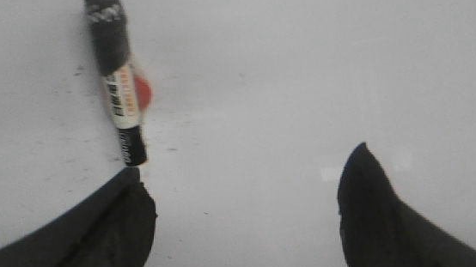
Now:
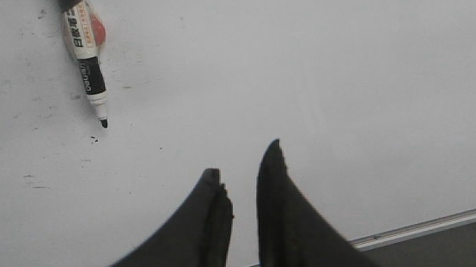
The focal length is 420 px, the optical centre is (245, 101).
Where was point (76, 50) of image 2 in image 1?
[115, 118]
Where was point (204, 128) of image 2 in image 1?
[257, 195]
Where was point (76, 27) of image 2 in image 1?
[116, 94]
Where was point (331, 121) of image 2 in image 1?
[407, 192]
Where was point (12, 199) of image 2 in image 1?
hidden
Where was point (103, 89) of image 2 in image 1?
[144, 159]
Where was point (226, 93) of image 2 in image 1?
[285, 158]
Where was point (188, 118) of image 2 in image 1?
[240, 184]
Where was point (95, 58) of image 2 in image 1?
[137, 127]
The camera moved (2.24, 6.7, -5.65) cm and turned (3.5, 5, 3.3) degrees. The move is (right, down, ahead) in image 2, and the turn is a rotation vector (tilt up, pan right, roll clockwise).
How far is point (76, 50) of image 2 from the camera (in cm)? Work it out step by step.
Same point in image 1: (115, 118)
Lens distortion: small
Without the rotation = (115, 118) rotated by (-3.5, -5, -3.3) degrees = (75, 154)
Parallax in y = 154 - 50 = 104 px
Pixels from centre = 154 - 101 = 53 px
Depth = (focal length × move down - pixels from centre × move ahead) / parallax = (420 × 6.7 - 53 × (-5.65)) / 104 = (2814 - (-299.45)) / 104 = 3113.45 / 104 = 29.9 cm
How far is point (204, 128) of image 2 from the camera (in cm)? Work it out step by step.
Same point in image 1: (257, 195)
Lens distortion: small
Without the rotation = (257, 195) rotated by (-3.5, -5, -3.3) degrees = (226, 223)
Parallax in y = 223 - 128 = 95 px
Pixels from centre = 223 - 101 = 122 px
Depth = (focal length × move down - pixels from centre × move ahead) / parallax = (420 × 6.7 - 122 × (-5.65)) / 95 = (2814 - (-689.3)) / 95 = 3503.3 / 95 = 36.9 cm
